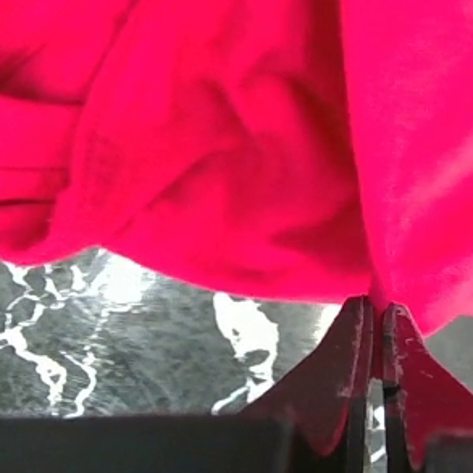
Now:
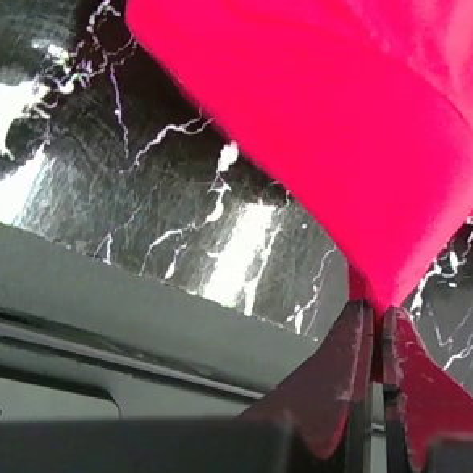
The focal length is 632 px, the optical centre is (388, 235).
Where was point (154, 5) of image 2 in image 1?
out of view
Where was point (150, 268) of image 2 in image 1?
out of view
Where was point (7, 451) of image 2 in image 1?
on the gripper
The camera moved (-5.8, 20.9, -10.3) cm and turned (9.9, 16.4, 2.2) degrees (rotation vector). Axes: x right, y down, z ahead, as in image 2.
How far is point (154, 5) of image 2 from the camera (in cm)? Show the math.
Same point in image 1: out of view, so can't triangulate
Depth ~ 22.2 cm
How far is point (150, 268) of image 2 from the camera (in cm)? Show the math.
Same point in image 1: out of view, so can't triangulate
Depth ~ 27.3 cm
